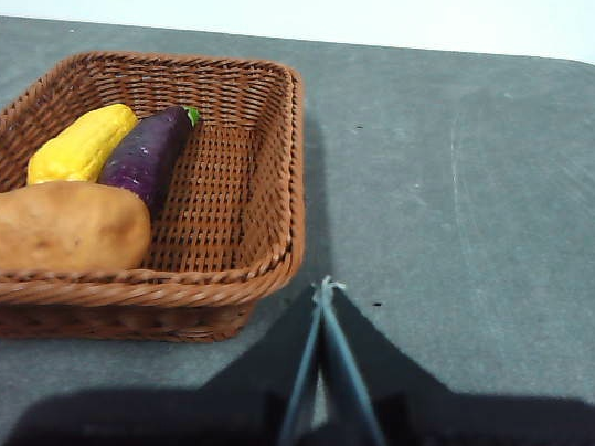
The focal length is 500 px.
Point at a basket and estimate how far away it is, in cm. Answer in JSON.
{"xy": [247, 124], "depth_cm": 43.5}
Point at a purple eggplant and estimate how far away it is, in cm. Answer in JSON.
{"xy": [148, 152], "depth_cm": 30.8}
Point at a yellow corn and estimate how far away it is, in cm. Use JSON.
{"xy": [80, 145], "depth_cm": 30.3}
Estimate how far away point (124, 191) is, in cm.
24.9
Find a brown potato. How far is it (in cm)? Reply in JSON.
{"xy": [55, 227], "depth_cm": 21.9}
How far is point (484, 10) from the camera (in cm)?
68.4
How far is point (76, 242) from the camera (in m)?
0.22
